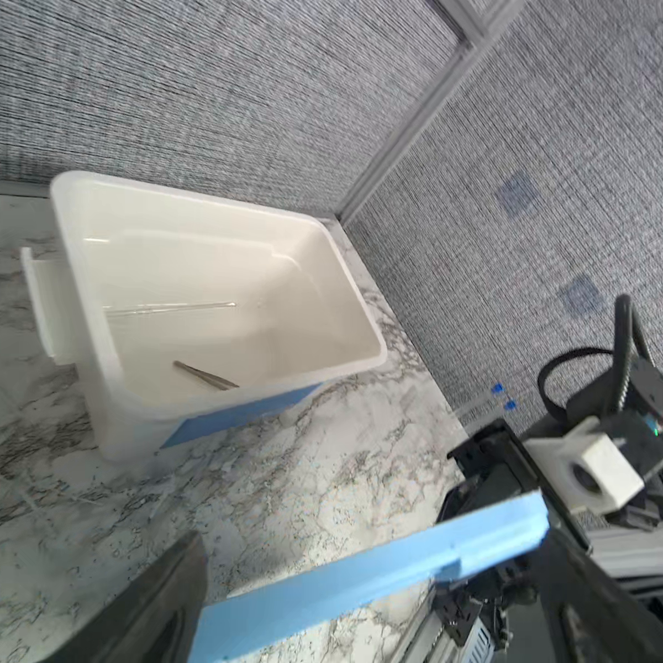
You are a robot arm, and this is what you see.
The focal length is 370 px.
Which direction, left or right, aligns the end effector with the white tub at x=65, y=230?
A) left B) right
A
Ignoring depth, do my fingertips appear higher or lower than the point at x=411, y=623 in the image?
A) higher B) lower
A
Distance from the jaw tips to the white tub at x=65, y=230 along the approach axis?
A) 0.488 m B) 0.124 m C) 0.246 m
C
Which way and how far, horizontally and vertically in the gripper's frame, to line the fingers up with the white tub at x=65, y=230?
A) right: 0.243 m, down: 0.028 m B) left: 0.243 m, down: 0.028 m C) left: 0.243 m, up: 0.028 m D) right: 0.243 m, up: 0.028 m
C
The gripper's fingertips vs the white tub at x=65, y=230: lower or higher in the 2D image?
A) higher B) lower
B
